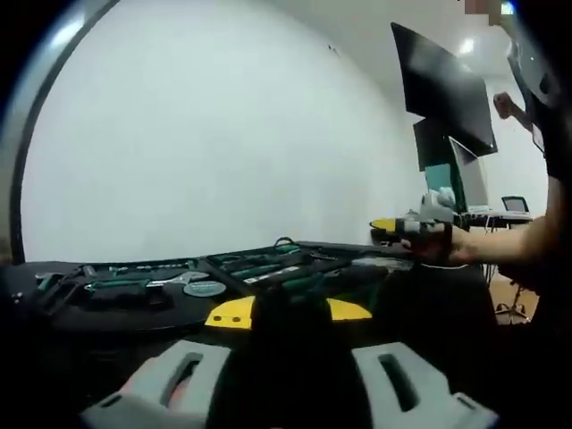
How much distance separates the camera from the wrench at [179, 280], in cm? Return JSON.
Answer: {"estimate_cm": 22.4}
depth from camera for the surface at [314, 144]
Report lengths in cm. Return JSON.
Answer: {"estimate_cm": 91.6}
Report the depth value at the open black toolbox at [259, 265]. Report lengths in cm. Return JSON.
Answer: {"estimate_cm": 34.2}
does the surface at [348, 101] sit closer to the lens than the surface at [210, 266] does
Return JSON.
Answer: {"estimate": false}
